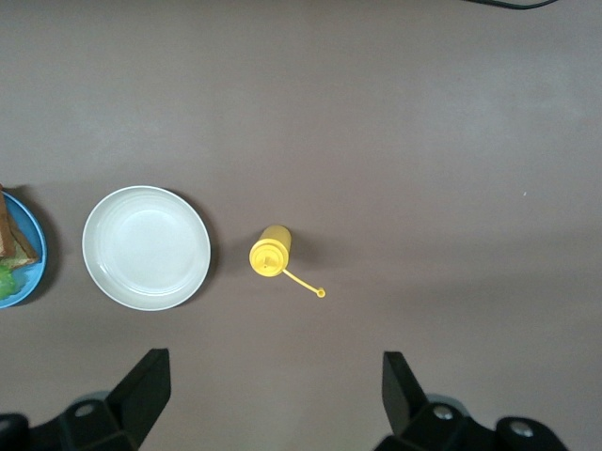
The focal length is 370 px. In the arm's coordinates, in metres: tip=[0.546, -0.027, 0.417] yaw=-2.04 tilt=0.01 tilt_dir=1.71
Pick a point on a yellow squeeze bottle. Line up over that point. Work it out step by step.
Yellow squeeze bottle: pixel (268, 257)
Where the gripper would land: (296, 232)
Gap right in the image ≈ -0.031 m
Gap up in the image ≈ -0.011 m
Image right, in the arm's axes = (cos(yaw), sin(yaw)) = (cos(-2.04), sin(-2.04)) = (-0.452, -0.892)
Image up, in the arm's axes = (-sin(yaw), cos(yaw)) = (0.892, -0.452)
Move = gap right · image right + gap up · image up = -0.031 · (-0.452, -0.892) + (-0.011) · (0.892, -0.452) = (0.004, 0.033) m
New position = tip + move = (0.546, -0.027) + (0.004, 0.033) = (0.550, 0.006) m
Distance to move = √(0.004² + 0.033²) = 0.033 m
Lined up before moving (within 0.02 m)? 0.033 ≥ 0.02, so no
